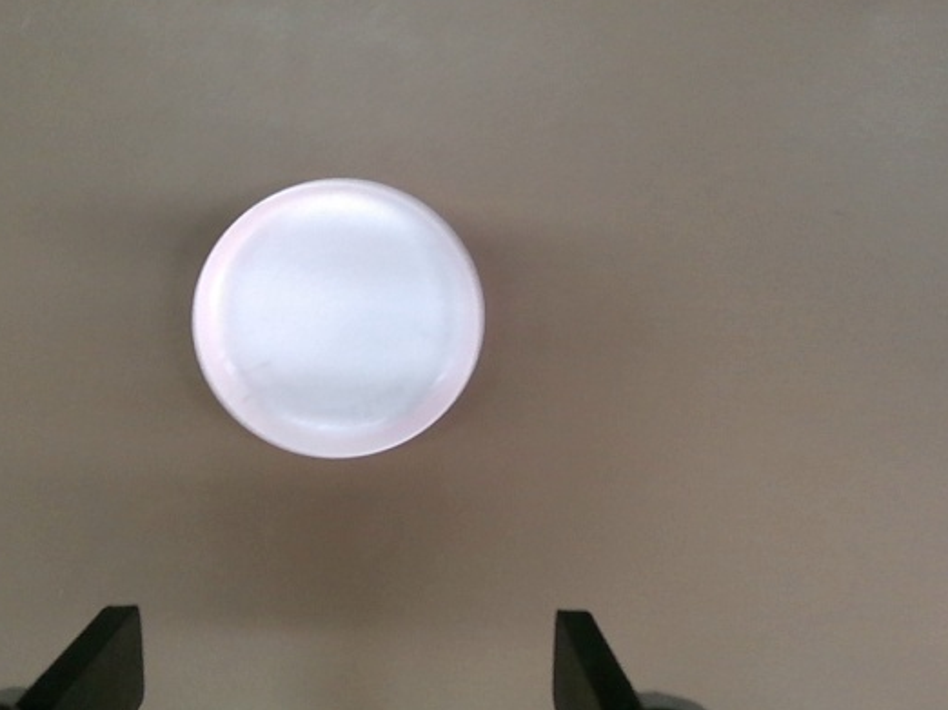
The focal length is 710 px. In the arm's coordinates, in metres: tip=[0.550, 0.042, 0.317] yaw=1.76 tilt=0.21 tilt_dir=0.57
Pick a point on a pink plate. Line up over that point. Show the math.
Pink plate: at (338, 318)
Where the gripper would land: (342, 313)
Gap right in the picture: about -0.003 m
Gap up in the picture: about -0.004 m
Picture right, in the arm's axes = (cos(yaw), sin(yaw)) = (cos(1.76), sin(1.76)) = (-0.188, 0.982)
Picture up, in the arm's axes = (-sin(yaw), cos(yaw)) = (-0.982, -0.188)
Move = gap right * picture right + gap up * picture up = -0.003 * (-0.188, 0.982) + (-0.004) * (-0.982, -0.188) = (0.004, -0.002) m
New position = tip + move = (0.550, 0.042) + (0.004, -0.002) = (0.554, 0.040) m
Length of the move = sqrt(0.004^2 + (-0.002)^2) = 0.004 m
Lined up already (within 0.02 m)? 0.004 < 0.02, so yes
